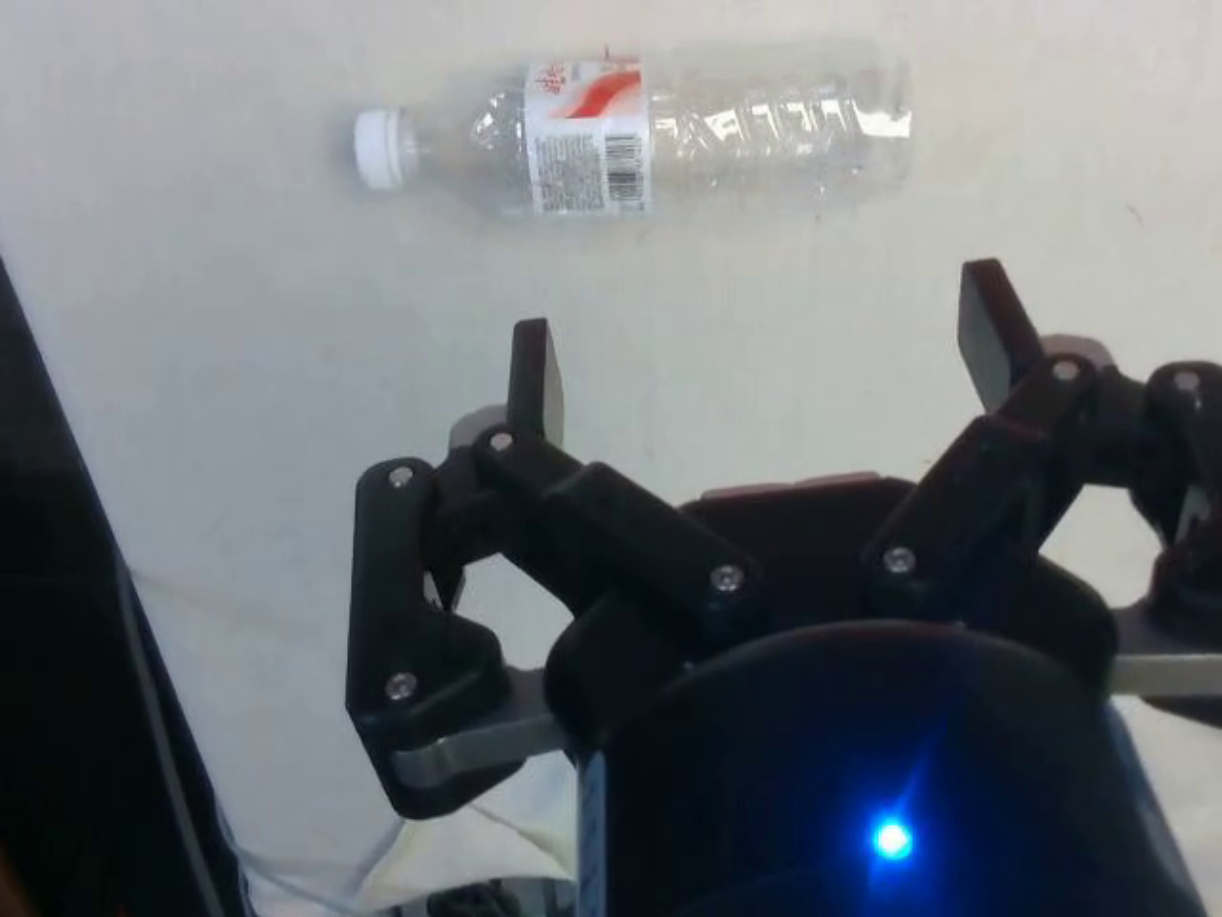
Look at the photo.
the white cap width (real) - 2.6 centimeters.
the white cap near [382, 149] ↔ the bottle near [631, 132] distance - 10.4 centimeters.
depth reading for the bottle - 45.3 centimeters.
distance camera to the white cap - 47.7 centimeters.
